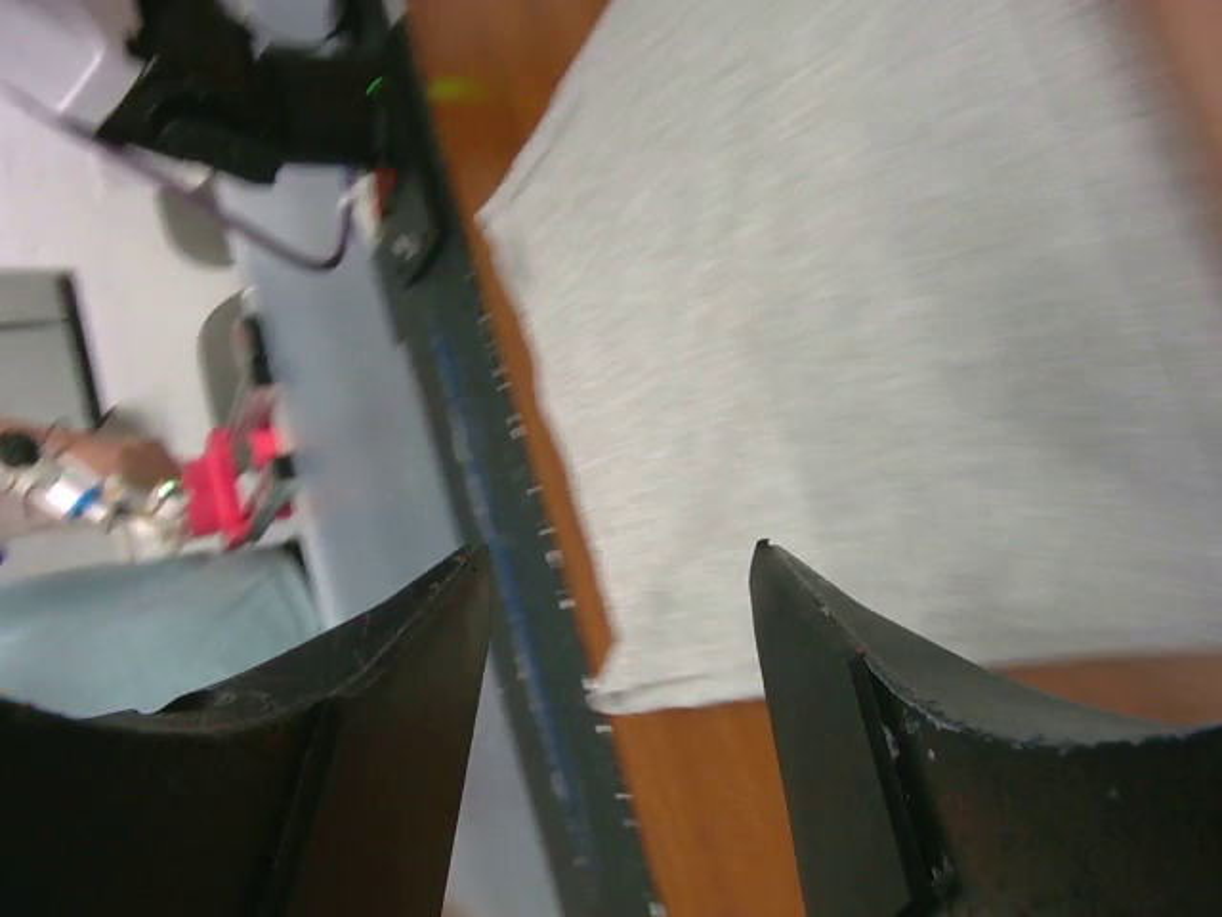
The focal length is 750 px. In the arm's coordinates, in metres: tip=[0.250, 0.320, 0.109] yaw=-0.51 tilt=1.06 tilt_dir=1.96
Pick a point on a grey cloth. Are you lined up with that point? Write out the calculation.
Grey cloth: at (860, 268)
Going straight down, the gripper lands at: (907, 475)
Gap right in the image ≈ -0.022 m
Gap up in the image ≈ 0.053 m
Image right, in the arm's axes = (cos(yaw), sin(yaw)) = (cos(-0.51), sin(-0.51)) = (0.873, -0.488)
Image up, in the arm's axes = (-sin(yaw), cos(yaw)) = (0.488, 0.873)
Move = gap right × image right + gap up × image up = -0.022 × (0.873, -0.488) + 0.053 × (0.488, 0.873) = (0.007, 0.057) m
Target = tip + move = (0.250, 0.320) + (0.007, 0.057) = (0.257, 0.377) m
Distance to move = √(0.007² + 0.057²) = 0.057 m
Lined up (within 0.02 m)? 0.057 ≥ 0.02, so no
